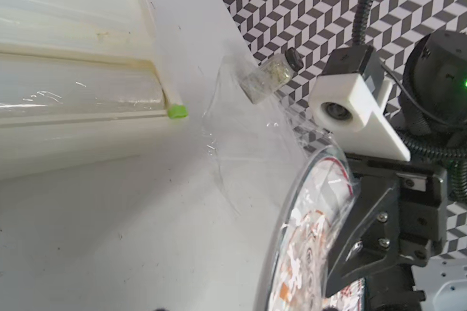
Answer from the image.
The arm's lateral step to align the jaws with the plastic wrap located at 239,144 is 5 centimeters to the right.
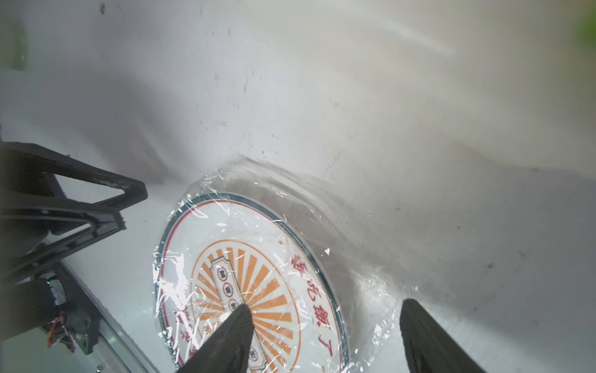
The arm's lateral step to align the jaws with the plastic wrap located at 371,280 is 4 centimeters to the right.
